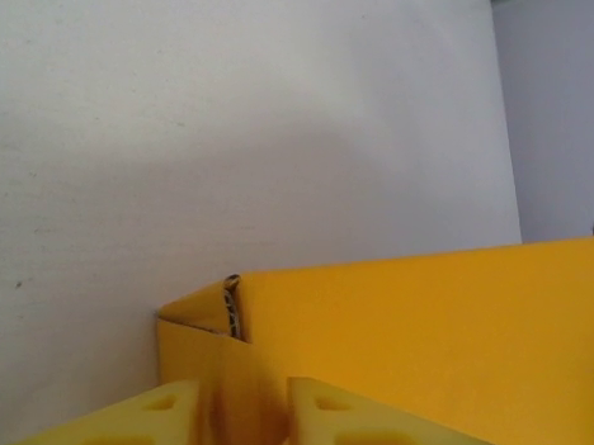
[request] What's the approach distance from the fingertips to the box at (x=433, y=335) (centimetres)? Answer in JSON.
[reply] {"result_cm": 2.3}
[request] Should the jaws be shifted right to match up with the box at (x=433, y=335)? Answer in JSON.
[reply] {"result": true}
